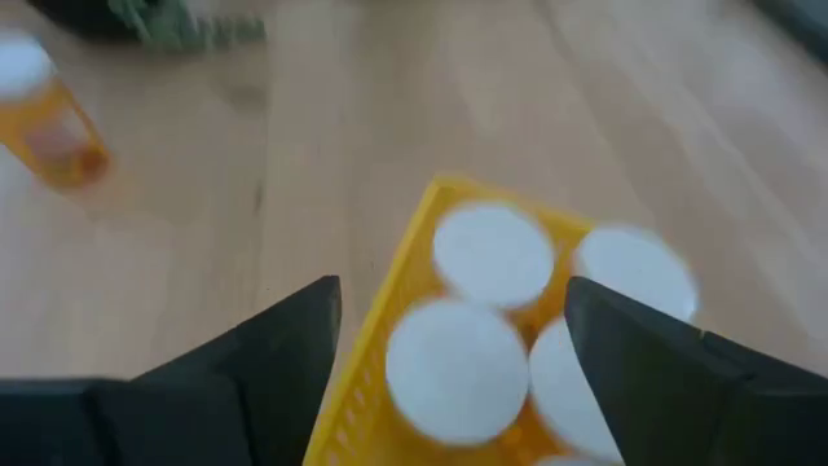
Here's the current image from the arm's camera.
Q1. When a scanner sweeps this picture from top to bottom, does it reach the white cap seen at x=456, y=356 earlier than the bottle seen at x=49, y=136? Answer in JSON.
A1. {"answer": "no"}

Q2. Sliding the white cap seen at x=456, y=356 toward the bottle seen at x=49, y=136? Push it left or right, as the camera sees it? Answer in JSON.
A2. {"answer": "left"}

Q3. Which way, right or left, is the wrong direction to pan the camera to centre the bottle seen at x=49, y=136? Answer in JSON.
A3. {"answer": "right"}

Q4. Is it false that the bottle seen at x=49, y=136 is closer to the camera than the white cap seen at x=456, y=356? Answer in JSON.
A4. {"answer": "yes"}

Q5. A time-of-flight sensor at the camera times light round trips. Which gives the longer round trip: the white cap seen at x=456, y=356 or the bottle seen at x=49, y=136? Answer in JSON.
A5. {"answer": "the bottle"}

